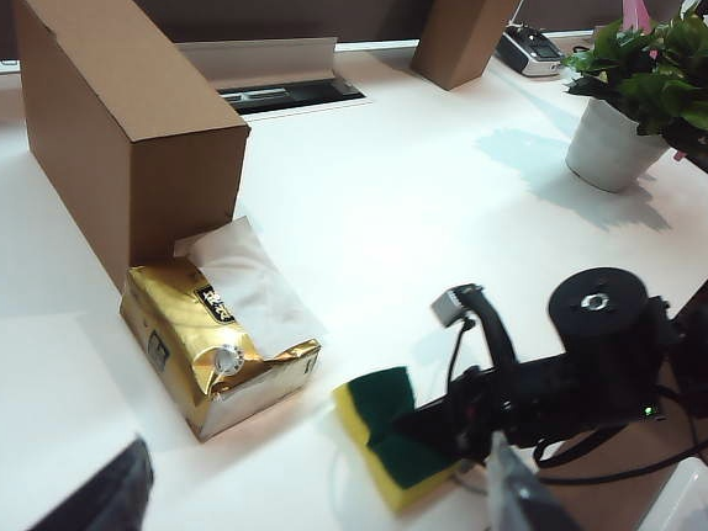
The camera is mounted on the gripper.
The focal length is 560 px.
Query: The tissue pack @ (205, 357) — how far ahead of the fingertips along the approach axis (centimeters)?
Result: 24.4
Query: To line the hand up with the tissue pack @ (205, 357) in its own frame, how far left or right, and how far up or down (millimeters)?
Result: 113 to the left, 191 down
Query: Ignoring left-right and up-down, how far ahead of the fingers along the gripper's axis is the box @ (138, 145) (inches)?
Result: 11.5
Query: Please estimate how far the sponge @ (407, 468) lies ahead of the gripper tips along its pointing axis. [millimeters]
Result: 225
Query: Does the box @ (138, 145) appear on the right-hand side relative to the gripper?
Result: no
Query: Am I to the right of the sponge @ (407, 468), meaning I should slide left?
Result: no
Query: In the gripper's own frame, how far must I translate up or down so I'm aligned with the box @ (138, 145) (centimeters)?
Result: 5.0 down
